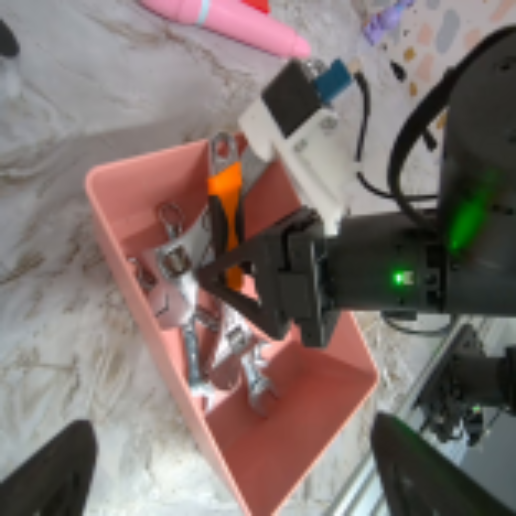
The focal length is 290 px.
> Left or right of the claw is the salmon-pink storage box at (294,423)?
Right
